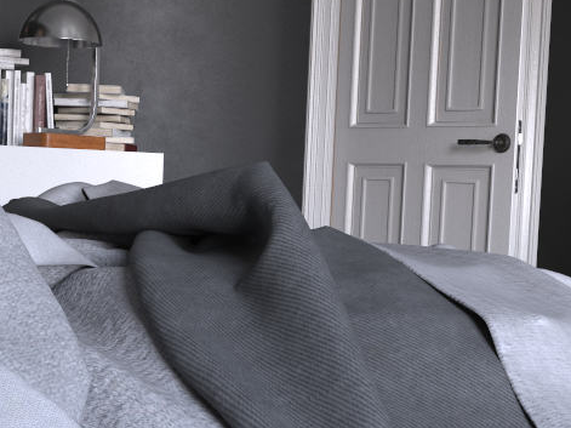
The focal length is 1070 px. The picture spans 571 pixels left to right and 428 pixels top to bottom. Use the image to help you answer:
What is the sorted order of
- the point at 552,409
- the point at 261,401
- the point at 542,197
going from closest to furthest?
the point at 261,401 → the point at 552,409 → the point at 542,197

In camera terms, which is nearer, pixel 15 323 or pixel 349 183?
pixel 15 323

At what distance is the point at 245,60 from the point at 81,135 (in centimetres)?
118

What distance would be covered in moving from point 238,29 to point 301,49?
0.34 m

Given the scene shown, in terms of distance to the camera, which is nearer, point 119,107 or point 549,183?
point 119,107

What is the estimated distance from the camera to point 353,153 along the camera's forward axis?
5.15 meters

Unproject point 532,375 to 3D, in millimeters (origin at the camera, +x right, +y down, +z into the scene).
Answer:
(225, 147, 992)

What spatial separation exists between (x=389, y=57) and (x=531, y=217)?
133 centimetres

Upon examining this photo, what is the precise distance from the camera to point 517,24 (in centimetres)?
444

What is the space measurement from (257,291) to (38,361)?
0.23 m

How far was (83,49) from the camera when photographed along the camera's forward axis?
185 inches

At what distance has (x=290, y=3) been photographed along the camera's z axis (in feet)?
16.8

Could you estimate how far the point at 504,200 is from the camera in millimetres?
4470

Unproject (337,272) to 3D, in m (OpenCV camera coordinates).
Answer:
(0.05, 0.06, 1.14)

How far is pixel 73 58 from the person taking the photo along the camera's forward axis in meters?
4.68

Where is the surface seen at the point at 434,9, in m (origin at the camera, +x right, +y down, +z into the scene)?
(0.65, -0.90, 4.77)

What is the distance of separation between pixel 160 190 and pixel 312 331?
391 mm

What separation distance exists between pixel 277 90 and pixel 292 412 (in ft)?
14.1

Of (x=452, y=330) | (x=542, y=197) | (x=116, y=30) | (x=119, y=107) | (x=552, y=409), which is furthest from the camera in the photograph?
(x=542, y=197)

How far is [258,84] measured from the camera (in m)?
5.07

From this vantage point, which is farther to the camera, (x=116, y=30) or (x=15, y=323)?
(x=116, y=30)

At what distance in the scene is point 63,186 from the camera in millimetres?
2551

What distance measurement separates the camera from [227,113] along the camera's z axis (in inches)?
197
